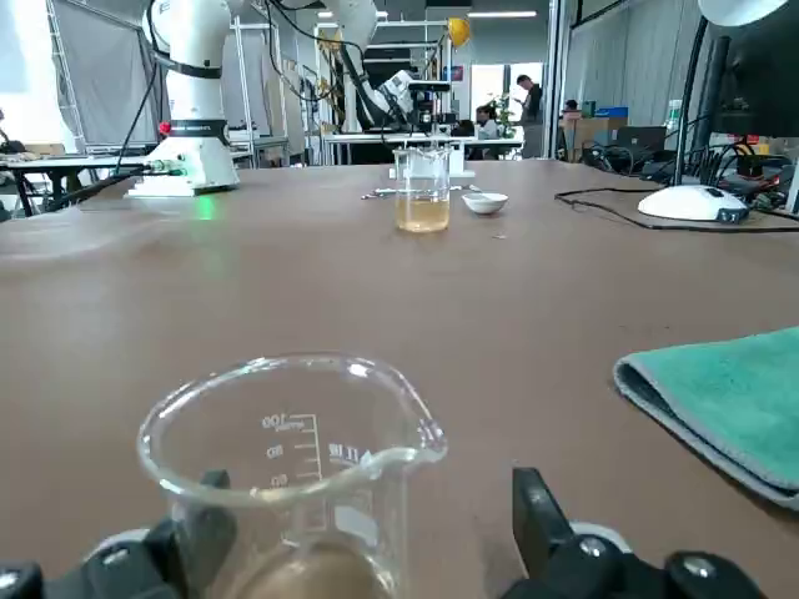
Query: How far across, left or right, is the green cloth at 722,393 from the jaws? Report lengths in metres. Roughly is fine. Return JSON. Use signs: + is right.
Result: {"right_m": 0.16}
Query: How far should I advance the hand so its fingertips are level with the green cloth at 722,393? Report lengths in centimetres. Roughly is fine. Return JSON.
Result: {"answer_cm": 7}
